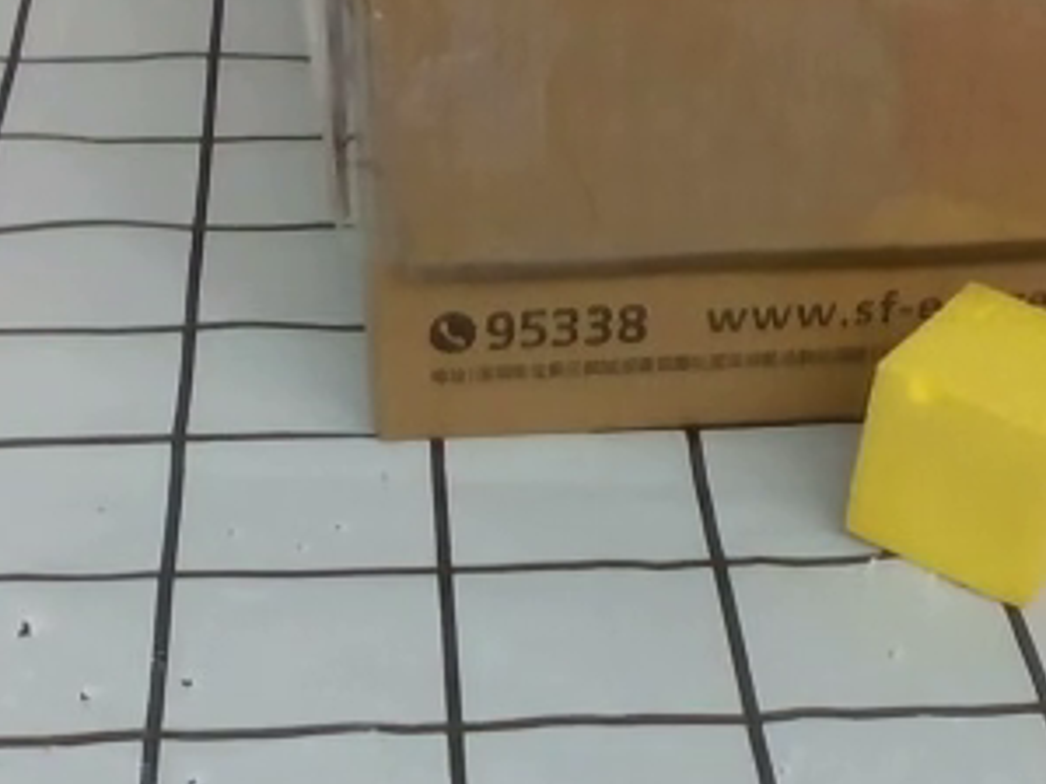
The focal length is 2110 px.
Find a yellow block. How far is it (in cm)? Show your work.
Pixel: (998, 432)
Edges: (939, 574), (1044, 311)
Size in the image = √((1044 − 939)² + (574 − 311)²) = 283 px
True size ≈ 4.9 cm
Depth = focal length × true size / size in the image = 2110 × 4.9 / 283 = 36.5 cm
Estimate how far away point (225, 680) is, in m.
0.35
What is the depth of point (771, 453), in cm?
40.3
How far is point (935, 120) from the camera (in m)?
0.36
